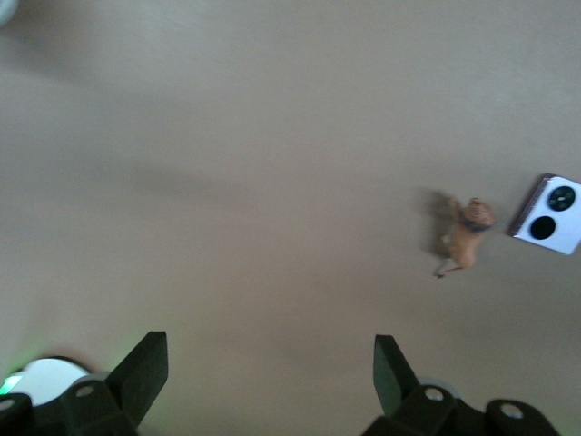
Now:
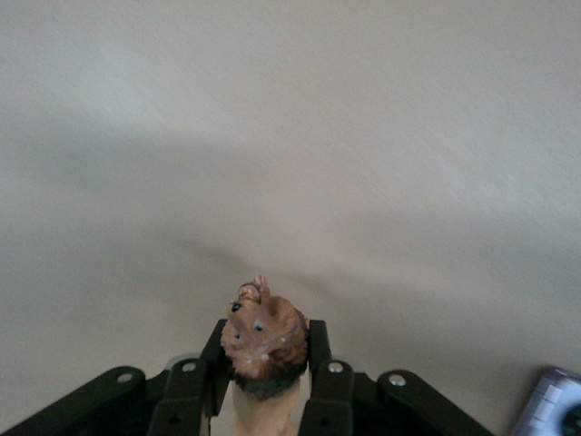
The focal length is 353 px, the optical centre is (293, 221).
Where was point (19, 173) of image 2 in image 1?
[257, 73]
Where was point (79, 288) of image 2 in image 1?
[288, 139]
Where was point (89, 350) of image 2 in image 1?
[291, 175]
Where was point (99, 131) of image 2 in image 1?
[306, 46]
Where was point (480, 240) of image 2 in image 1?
[517, 103]
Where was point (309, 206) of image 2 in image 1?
[424, 87]
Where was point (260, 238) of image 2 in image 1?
[395, 106]
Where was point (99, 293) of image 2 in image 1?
[300, 142]
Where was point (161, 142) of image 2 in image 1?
[342, 51]
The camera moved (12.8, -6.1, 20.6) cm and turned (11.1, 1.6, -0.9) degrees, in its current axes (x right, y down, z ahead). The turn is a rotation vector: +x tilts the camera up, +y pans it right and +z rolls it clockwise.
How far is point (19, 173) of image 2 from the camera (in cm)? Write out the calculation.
In image 1: (257, 73)
Lens distortion: small
Without the rotation = (257, 73) rotated by (-11.1, -1.6, 0.9) degrees = (251, 147)
Disparity in x = 251 - 19 = 232 px
Pixels from centre = 251 - 293 = -42 px
Depth = (focal length * move right - pixels from centre * move ahead) / disparity = (353 * 12.8 - (-42) * 20.6) / 232 = (4518.4 - (-865.2)) / 232 = 5383.6 / 232 = 23.2 cm
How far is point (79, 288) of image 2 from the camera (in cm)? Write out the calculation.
In image 1: (288, 139)
Lens distortion: small
Without the rotation = (288, 139) rotated by (-11.1, -1.6, 0.9) degrees = (279, 209)
Disparity in x = 279 - 79 = 200 px
Pixels from centre = 279 - 293 = -14 px
Depth = (focal length * move right - pixels from centre * move ahead) / disparity = (353 * 12.8 - (-14) * 20.6) / 200 = (4518.4 - (-288.4)) / 200 = 4806.8 / 200 = 24.0 cm
